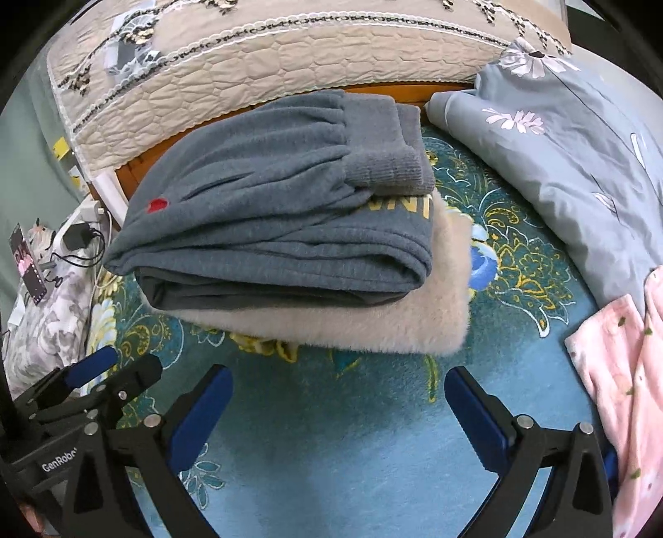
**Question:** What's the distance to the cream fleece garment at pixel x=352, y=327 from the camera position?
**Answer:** 5.7 inches

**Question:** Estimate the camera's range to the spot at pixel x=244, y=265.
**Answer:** 5.3 inches

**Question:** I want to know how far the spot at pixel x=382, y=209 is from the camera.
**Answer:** 5.1 inches

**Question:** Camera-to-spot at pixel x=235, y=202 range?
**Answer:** 4.4 inches

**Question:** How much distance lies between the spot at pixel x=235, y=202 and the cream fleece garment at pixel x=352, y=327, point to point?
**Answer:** 3.6 inches

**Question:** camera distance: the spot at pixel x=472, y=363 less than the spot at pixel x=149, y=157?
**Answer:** yes

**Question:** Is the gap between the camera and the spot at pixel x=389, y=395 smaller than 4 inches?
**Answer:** no

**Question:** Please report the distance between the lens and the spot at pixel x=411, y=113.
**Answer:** 5.8 inches

